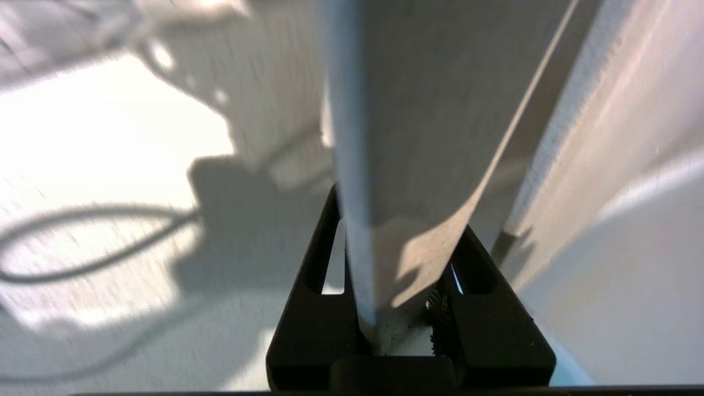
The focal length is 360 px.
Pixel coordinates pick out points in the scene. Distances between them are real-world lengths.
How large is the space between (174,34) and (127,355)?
0.20m

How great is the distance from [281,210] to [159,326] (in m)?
0.11

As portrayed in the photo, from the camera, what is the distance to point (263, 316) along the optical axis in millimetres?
237

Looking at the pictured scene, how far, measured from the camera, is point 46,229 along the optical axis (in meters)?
0.17

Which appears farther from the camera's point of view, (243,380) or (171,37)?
(243,380)

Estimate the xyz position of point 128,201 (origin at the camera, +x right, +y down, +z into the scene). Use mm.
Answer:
(-109, 1, 170)

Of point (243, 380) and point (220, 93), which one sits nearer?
point (220, 93)

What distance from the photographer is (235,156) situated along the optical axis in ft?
0.58

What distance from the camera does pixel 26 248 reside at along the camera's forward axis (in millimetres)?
168

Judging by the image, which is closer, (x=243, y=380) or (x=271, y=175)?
(x=271, y=175)

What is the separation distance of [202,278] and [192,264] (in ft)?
0.04

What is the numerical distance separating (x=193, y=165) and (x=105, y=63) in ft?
0.18

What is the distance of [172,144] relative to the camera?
0.540 ft

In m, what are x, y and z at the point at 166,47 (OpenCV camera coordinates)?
(-0.078, -0.063, 0.146)

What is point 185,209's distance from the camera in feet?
0.59

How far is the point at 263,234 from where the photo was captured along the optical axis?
0.20 meters

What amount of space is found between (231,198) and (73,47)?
8.9 cm

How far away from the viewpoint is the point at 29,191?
0.512ft

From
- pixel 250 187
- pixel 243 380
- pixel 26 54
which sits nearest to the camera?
pixel 26 54

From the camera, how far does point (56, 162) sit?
0.503 ft

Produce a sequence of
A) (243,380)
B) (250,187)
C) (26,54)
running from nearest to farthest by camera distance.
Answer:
1. (26,54)
2. (250,187)
3. (243,380)

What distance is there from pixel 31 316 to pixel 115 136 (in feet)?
0.39

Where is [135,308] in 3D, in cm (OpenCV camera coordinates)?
(-12.6, 6.4, 20.3)
